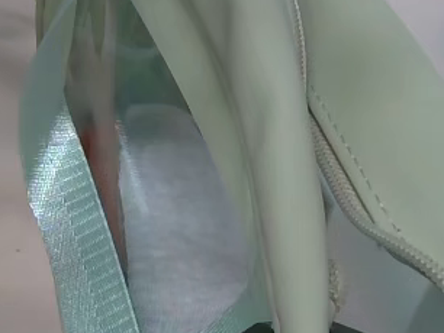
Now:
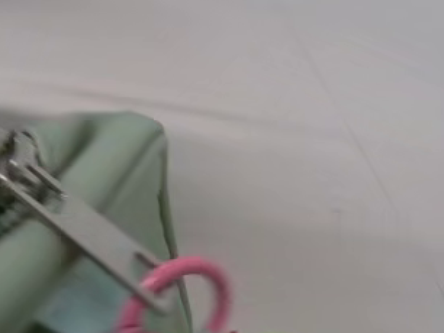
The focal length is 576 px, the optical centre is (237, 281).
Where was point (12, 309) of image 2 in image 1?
moved
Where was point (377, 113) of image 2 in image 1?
out of view
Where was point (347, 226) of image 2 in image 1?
hidden
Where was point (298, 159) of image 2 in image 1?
out of view
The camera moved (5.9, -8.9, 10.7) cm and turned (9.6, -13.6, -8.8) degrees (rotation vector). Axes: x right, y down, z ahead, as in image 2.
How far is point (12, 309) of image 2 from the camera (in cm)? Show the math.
In image 1: it moved, so can't triangulate
Depth by eye: about 7.5 cm
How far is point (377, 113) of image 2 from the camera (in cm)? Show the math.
In image 1: out of view, so can't triangulate
Depth by eye: about 45.0 cm
